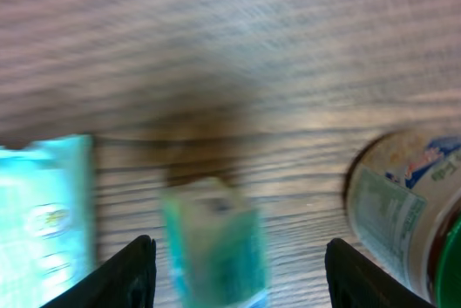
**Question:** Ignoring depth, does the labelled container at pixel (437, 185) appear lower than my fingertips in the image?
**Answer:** no

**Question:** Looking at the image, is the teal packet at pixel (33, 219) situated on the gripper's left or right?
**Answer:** left

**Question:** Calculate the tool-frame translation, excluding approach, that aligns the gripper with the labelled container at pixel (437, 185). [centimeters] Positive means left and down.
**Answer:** (-6.1, -2.4)

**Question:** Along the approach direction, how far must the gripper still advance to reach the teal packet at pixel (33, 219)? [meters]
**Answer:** 0.007

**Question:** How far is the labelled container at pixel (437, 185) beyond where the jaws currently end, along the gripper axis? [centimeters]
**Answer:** 0.5

